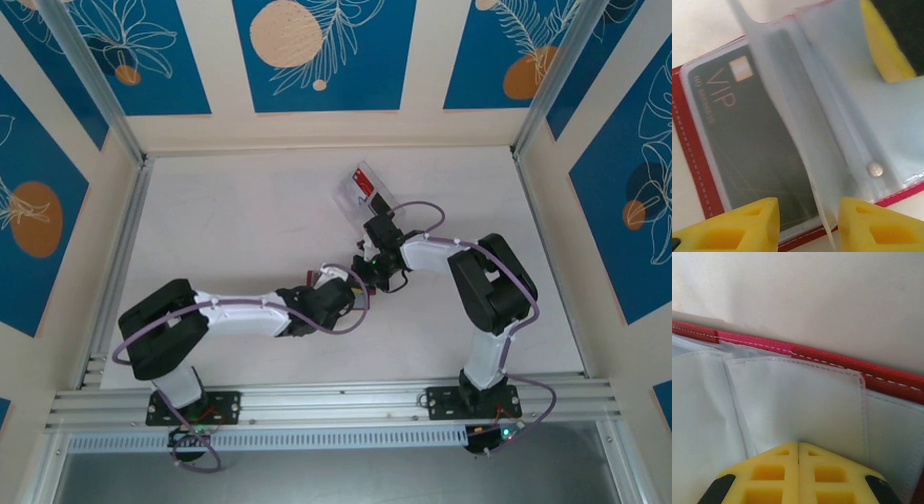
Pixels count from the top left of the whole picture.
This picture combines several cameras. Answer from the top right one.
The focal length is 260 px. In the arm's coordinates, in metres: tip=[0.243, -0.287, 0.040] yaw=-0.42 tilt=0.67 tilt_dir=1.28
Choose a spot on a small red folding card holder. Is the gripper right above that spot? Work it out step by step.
Small red folding card holder: pixel (810, 122)
Spot straight below the gripper: (813, 202)
Gap right in the picture ≈ -0.001 m
Gap up in the picture ≈ 0.036 m
Picture right, in the arm's axes = (cos(yaw), sin(yaw)) = (cos(-0.42), sin(-0.42)) = (0.913, -0.408)
Picture up, in the arm's axes = (-sin(yaw), cos(yaw)) = (0.408, 0.913)
Move = gap right × picture right + gap up × picture up = -0.001 × (0.913, -0.408) + 0.036 × (0.408, 0.913) = (0.014, 0.033) m
New position = tip + move = (0.243, -0.287) + (0.014, 0.033) = (0.257, -0.254) m
Distance to move = √(0.014² + 0.033²) = 0.036 m
Lined up (within 0.02 m)? 0.036 ≥ 0.02, so no
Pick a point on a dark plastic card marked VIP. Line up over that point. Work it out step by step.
Dark plastic card marked VIP: pixel (749, 141)
Spot straight below the gripper: (813, 202)
Gap right in the picture ≈ -0.032 m
Gap up in the picture ≈ 0.028 m
Picture right, in the arm's axes = (cos(yaw), sin(yaw)) = (cos(-0.42), sin(-0.42)) = (0.913, -0.408)
Picture up, in the arm's axes = (-sin(yaw), cos(yaw)) = (0.408, 0.913)
Move = gap right × picture right + gap up × picture up = -0.032 × (0.913, -0.408) + 0.028 × (0.408, 0.913) = (-0.018, 0.039) m
New position = tip + move = (0.243, -0.287) + (-0.018, 0.039) = (0.225, -0.248) m
Distance to move = √((-0.018)² + 0.039²) = 0.043 m
Already lined up (within 0.02 m)? 0.043 ≥ 0.02, so no
